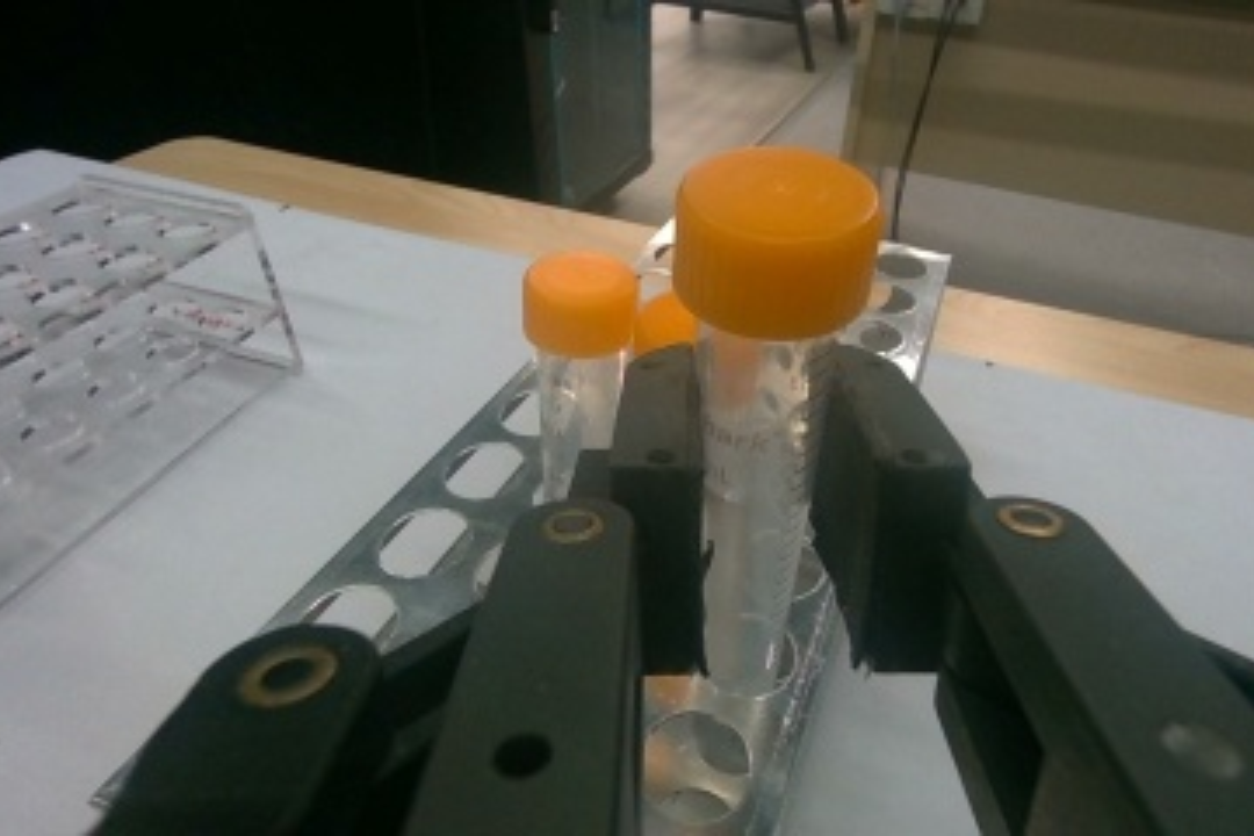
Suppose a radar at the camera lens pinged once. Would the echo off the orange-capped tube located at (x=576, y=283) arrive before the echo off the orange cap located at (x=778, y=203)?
no
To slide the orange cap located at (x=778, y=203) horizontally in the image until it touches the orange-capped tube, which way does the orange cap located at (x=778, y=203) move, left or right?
left
